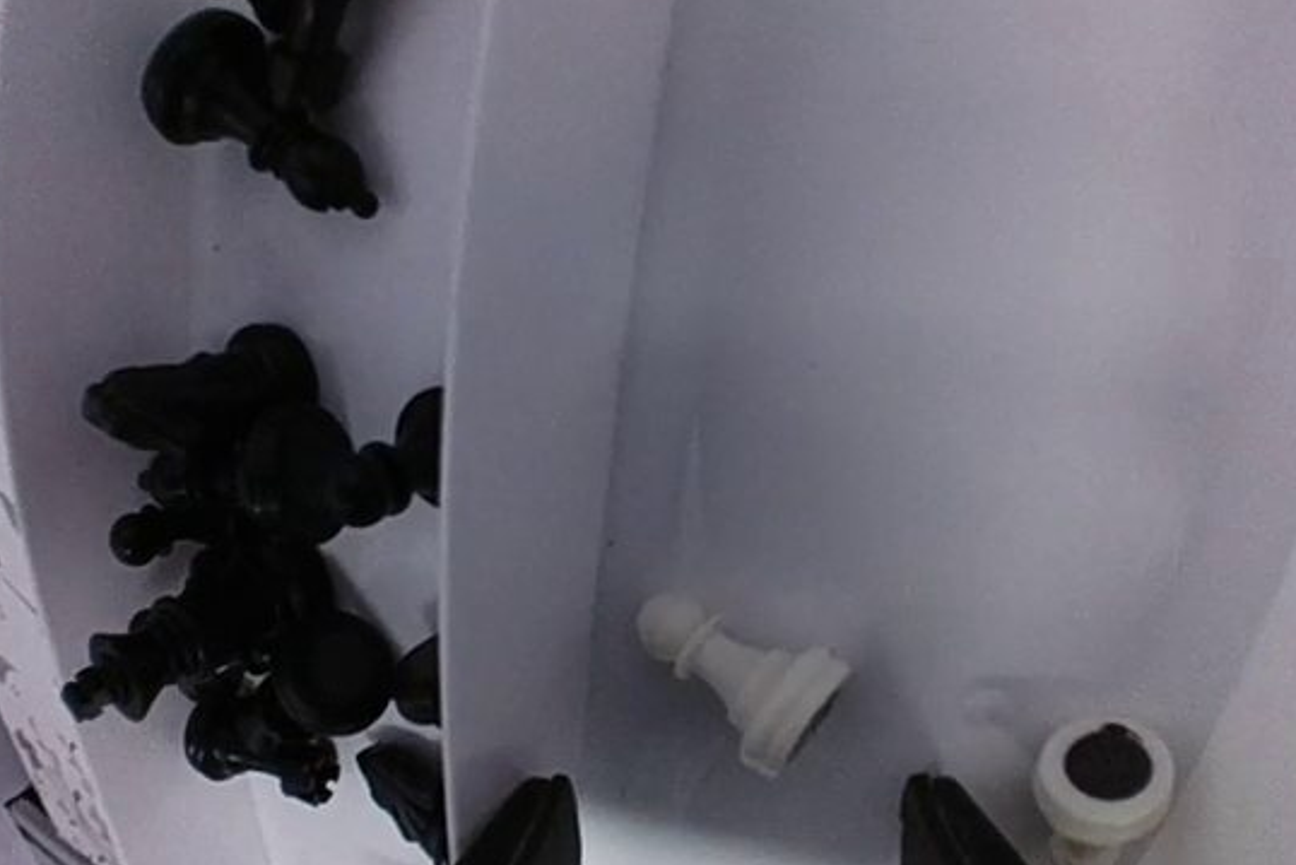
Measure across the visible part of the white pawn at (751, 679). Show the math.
Real span ≈ 2.5 cm
Edge pixels: (648, 600), (814, 728)
Span in the image = √((814 − 648)² + (728 − 600)²) = 210 px
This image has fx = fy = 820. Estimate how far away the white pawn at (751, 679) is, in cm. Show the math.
Distance = focal length × real span / span in the image = 820 × 2.5 / 210 = 9.8 cm
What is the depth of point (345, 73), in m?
0.093
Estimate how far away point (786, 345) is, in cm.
8.6
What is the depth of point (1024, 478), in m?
0.081
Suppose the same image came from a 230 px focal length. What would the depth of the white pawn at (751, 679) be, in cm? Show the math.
Distance = focal length × real span / span in the image = 230 × 2.5 / 210 = 2.7 cm
